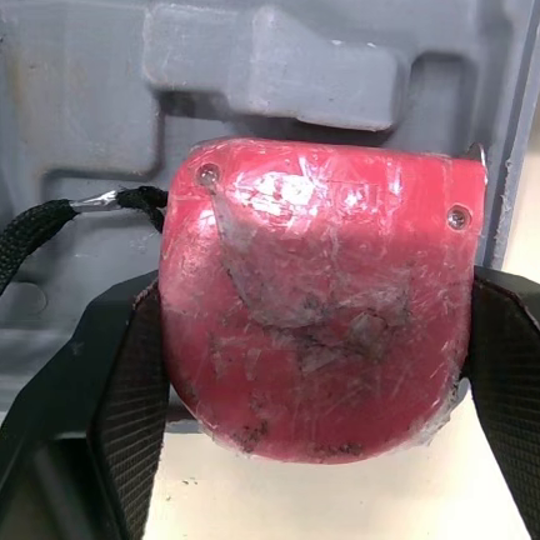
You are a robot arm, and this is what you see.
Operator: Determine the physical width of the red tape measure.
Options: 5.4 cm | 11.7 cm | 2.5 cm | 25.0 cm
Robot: 5.4 cm
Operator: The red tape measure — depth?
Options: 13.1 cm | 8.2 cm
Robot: 8.2 cm
